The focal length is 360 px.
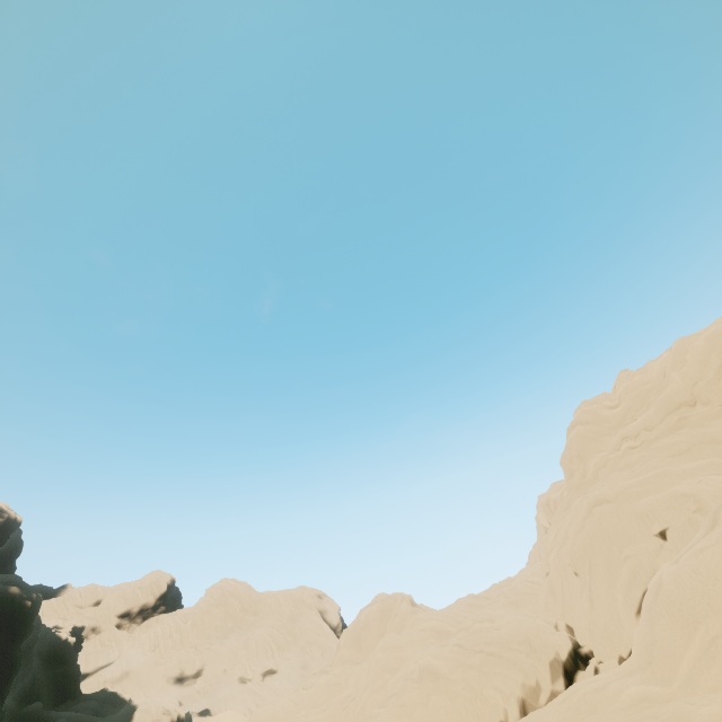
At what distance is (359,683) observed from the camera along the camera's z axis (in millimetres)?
22344

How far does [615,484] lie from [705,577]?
966 cm

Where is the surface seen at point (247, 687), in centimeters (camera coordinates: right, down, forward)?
(-2081, 5994, 6625)

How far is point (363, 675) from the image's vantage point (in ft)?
73.0

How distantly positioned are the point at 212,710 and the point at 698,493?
85206 millimetres

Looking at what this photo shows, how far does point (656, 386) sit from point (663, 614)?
2010 cm

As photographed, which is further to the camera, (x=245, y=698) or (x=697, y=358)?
(x=245, y=698)

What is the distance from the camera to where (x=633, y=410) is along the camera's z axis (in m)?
25.3

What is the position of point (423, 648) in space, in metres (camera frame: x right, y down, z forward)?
(3.50, 16.03, 20.16)

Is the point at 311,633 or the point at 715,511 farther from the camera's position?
the point at 311,633

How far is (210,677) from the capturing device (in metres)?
69.3

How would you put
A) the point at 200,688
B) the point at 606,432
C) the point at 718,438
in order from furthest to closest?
the point at 200,688
the point at 606,432
the point at 718,438

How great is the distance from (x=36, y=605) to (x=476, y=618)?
47971mm

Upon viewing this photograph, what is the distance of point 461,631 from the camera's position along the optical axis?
17359 mm

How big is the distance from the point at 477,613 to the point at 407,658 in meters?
5.11

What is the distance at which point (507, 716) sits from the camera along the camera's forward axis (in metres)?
12.3

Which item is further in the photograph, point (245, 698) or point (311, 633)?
point (311, 633)

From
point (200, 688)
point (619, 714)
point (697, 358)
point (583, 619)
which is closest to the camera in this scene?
point (619, 714)

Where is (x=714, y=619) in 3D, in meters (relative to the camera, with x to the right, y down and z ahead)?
(8.75, 6.40, 8.93)

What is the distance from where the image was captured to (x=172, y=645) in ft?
252

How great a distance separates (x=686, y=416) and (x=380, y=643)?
22387mm

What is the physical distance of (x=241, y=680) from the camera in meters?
67.4

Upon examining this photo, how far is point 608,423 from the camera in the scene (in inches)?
1026
